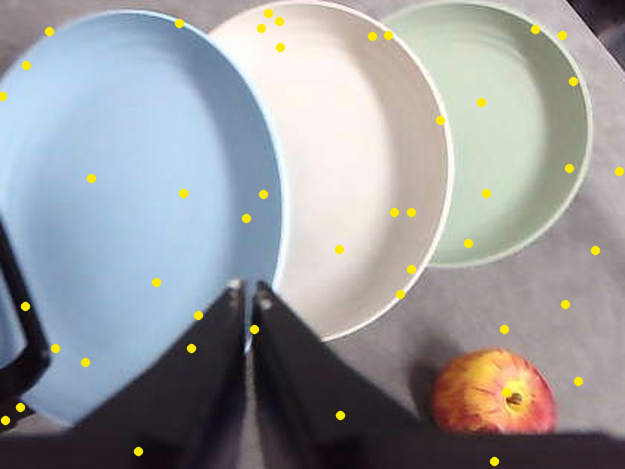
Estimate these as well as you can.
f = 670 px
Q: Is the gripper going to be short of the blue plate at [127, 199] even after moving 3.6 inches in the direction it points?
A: yes
